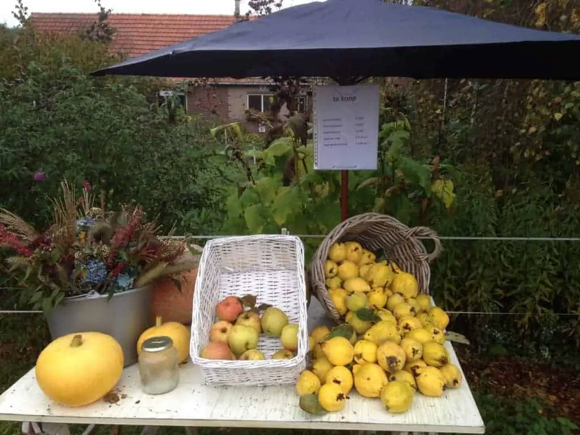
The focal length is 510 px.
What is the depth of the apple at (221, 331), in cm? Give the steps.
Opposite edges: (209, 330), (230, 330)
Real span ≈ 5.8 cm
Span in pixels = 230 − 209 = 21 px
Depth = focal length × real span ÷ span in pixels = 510 × 5.8 ÷ 21 = 140.9 cm
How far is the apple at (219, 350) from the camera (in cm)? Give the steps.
Opposite edges: (199, 355), (234, 356)
Real span ≈ 9.3 cm
Span in pixels = √((234 − 199)² + (356 − 355)²) = 35 px
Depth = focal length × real span ÷ span in pixels = 510 × 9.3 ÷ 35 = 135.5 cm
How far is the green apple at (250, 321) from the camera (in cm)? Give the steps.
Opposite edges: (236, 320), (261, 329)
Real span ≈ 8.1 cm
Span in pixels = √((261 − 236)² + (329 − 320)²) = 27 px
Depth = focal length × real span ÷ span in pixels = 510 × 8.1 ÷ 27 = 153.0 cm
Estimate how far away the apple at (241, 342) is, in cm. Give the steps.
Opposite edges: (238, 324), (238, 356)
Real span ≈ 9.0 cm
Span in pixels = 356 − 324 = 32 px
Depth = focal length × real span ÷ span in pixels = 510 × 9.0 ÷ 32 = 143.4 cm
